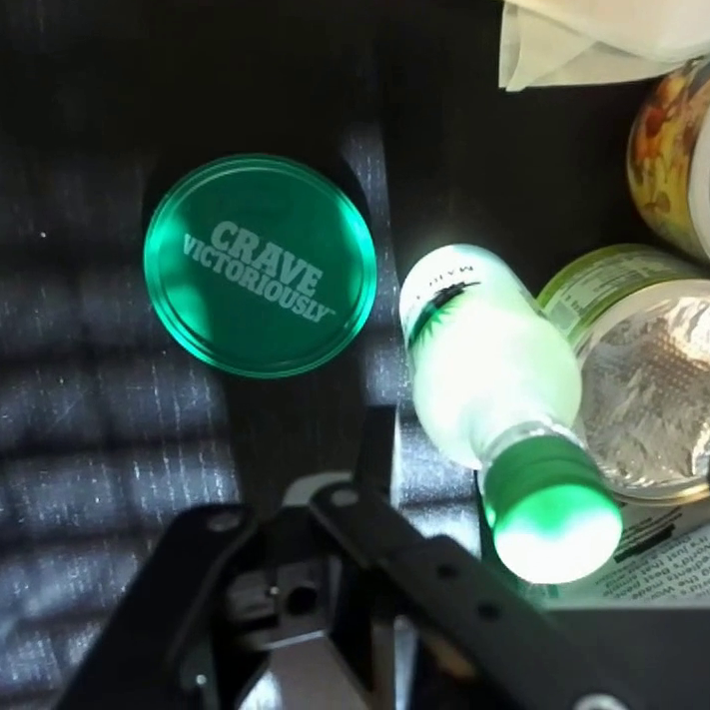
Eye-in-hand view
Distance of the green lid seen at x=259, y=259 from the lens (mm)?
278 mm
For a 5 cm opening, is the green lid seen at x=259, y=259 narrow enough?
no
